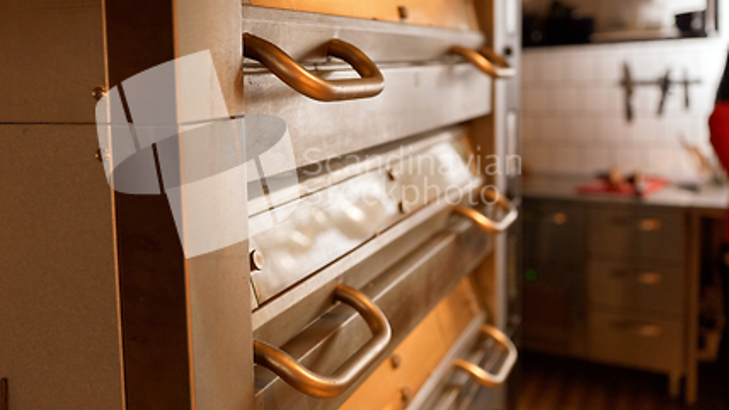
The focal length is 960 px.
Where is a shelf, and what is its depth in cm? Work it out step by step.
Pixel: (615, 41)
Opposite edges: (522, 46), (716, 34)
Apparent size = √((716 − 522)² + (46 − 34)²) = 194 px
Physical size ≈ 95.0 cm
Distance from the camera = focal length × physical size / apparent size = 960 × 95.0 / 194 = 470.1 cm
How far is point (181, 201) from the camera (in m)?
1.80
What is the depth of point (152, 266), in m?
1.83
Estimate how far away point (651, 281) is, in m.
4.38
